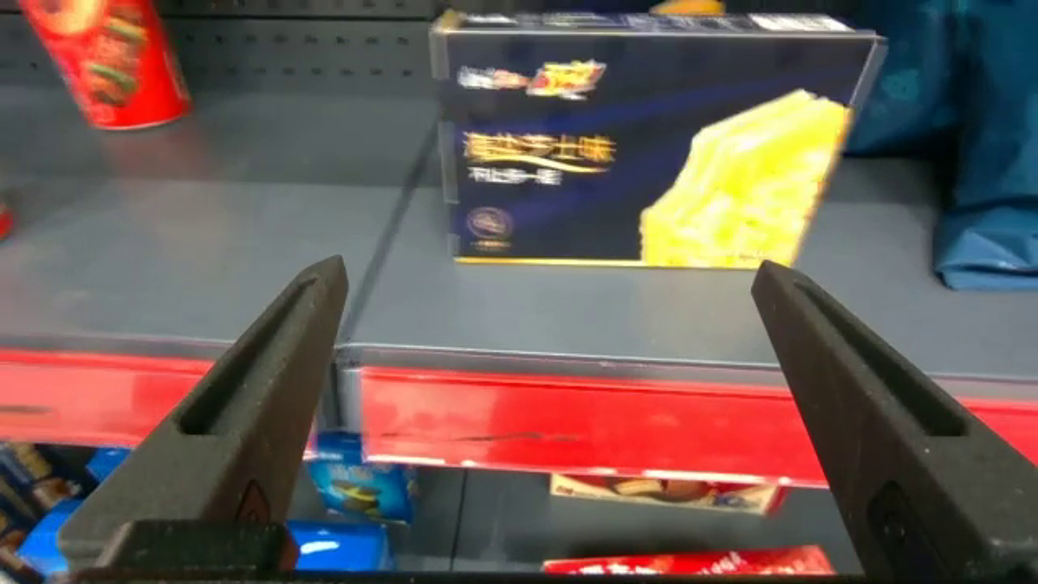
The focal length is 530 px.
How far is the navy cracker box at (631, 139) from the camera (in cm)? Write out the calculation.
Physical size ~ 16.7 cm
Edges: (441, 138), (843, 141)
Size in pixels = sqrt((843 - 441)**2 + (141 - 138)**2) = 402 px
Depth = focal length * physical size / size in pixels = 530 * 16.7 / 402 = 22.0 cm
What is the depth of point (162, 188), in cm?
32.4
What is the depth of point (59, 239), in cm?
28.2
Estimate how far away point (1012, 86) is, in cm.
25.5
